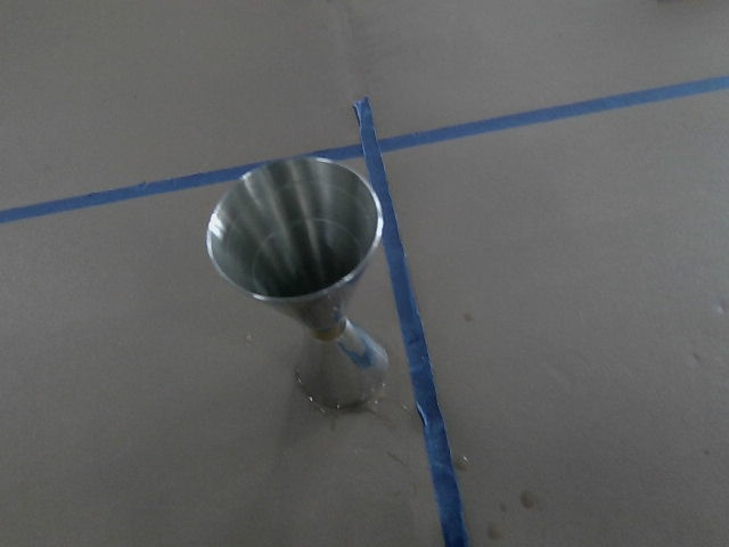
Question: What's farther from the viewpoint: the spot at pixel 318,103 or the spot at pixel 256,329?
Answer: The spot at pixel 318,103 is deeper.

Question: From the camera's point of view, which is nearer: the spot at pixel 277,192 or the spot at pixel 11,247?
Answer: the spot at pixel 277,192

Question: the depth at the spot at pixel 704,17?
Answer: Looks like 33 centimetres.

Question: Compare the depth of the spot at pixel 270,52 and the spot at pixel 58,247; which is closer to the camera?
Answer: That's the spot at pixel 58,247.

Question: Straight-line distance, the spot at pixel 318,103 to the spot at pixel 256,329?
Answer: 15 centimetres or so.

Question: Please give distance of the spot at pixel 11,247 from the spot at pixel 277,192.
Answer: ~22 centimetres

